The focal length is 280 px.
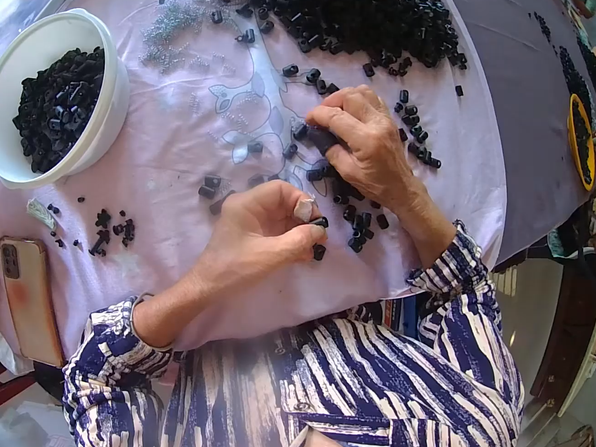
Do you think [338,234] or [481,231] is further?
[481,231]

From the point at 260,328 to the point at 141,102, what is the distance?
0.26 metres

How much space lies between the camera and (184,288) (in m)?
0.21

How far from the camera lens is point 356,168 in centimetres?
24.6

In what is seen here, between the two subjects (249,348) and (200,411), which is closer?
(200,411)

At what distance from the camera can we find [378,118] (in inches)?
8.92

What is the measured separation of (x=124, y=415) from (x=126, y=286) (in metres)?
0.13

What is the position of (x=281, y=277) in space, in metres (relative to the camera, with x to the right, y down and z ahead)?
(-0.016, 0.055, 0.287)

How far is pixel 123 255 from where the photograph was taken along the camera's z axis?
0.24 meters

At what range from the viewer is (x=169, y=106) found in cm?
23.2

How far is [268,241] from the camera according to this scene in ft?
0.69

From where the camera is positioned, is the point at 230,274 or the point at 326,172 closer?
the point at 230,274

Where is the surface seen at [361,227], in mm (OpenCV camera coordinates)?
(68, 4, 295)

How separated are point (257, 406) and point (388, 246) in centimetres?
21.6

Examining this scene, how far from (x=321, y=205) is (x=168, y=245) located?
15.5 centimetres

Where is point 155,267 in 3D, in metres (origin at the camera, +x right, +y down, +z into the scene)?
(-0.138, 0.043, 0.247)

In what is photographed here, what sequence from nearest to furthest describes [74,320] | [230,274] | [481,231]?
[230,274] < [74,320] < [481,231]

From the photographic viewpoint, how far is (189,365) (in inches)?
11.71

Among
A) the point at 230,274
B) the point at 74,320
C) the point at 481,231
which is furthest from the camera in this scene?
the point at 481,231

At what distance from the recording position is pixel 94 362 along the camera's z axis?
18.8cm

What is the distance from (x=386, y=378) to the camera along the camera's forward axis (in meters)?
0.23

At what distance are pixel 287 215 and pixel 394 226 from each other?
13.6cm

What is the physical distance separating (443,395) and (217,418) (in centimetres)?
20.6
